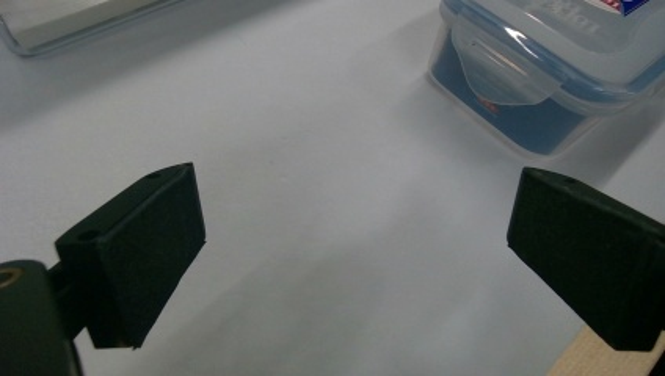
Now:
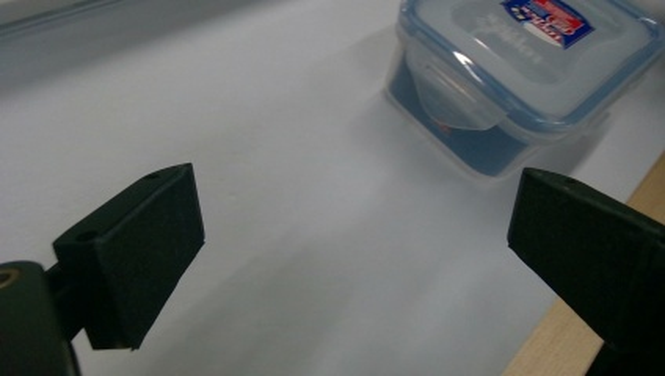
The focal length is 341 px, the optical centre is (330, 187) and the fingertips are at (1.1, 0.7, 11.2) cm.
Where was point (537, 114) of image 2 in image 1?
[596, 82]
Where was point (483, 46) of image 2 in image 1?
[535, 19]
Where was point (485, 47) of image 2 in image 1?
[537, 21]
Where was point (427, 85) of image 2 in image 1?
[473, 62]
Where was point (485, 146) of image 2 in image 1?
[537, 122]
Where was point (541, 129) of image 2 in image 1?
[601, 98]
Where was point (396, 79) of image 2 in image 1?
[439, 60]
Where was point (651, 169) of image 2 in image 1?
out of view
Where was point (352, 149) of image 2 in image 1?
[396, 132]
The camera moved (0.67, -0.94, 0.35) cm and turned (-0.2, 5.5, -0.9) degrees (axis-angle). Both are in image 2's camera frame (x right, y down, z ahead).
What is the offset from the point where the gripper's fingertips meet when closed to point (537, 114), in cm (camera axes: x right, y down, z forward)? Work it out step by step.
In image 1: (596, 82)
Lens distortion: small
Without the rotation = (596, 82) rotated by (0.2, -5.5, 0.9) degrees = (549, 91)
Shift in y = 91 - 114 = -23 px
Pixels from centre = 91 - 187 = -96 px
Depth = (focal length · move down - pixels from centre · move ahead) / shift = (341 · (-0.94) - (-96) · 0.35) / (-23) = (-320.54 - (-33.6)) / (-23) = -286.94 / (-23) = 12.5 cm
Right of the camera = (x - centre x) · depth / focal length = (537 - 330) · 12.5 / 341 = 7.6 cm
Down from the camera = (y - centre y) · depth / focal length = (114 - 187) · 12.5 / 341 = -2.7 cm
From the fingertips = (right, down, depth) - fingertips = (7.6, -2.7, 12.5) - (1.1, 0.7, 11.2) = (6.5, -3.4, 1.3) cm
Is that point where the fingertips would close? no
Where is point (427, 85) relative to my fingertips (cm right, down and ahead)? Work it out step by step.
In image 1: (473, 62)
Lens distortion: small
Without the rotation = (473, 62) rotated by (0.2, -5.5, 0.9) degrees = (438, 67)
Shift in y = 67 - 85 = -18 px
Pixels from centre = 67 - 187 = -120 px
Depth = (focal length · move down - pixels from centre · move ahead) / shift = (341 · (-0.94) - (-120) · 0.35) / (-18) = (-320.54 - (-42)) / (-18) = -278.54 / (-18) = 15.5 cm
Right of the camera = (x - centre x) · depth / focal length = (427 - 330) · 15.5 / 341 = 4.4 cm
Down from the camera = (y - centre y) · depth / focal length = (85 - 187) · 15.5 / 341 = -4.6 cm
From the fingertips = (right, down, depth) - fingertips = (4.4, -4.6, 15.5) - (1.1, 0.7, 11.2) = (3.3, -5.3, 4.3) cm
Is that point where the fingertips would close? no
